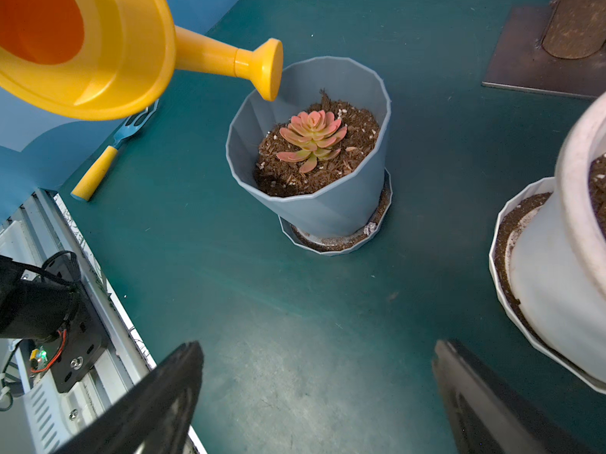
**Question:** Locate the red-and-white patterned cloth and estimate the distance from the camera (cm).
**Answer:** red-and-white patterned cloth not found

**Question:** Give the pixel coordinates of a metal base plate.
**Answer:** <524, 66>

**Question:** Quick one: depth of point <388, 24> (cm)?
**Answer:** about 41.3 cm

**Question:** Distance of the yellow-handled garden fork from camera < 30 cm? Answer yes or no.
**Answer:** no

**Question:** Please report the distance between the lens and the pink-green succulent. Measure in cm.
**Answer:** about 23.3 cm

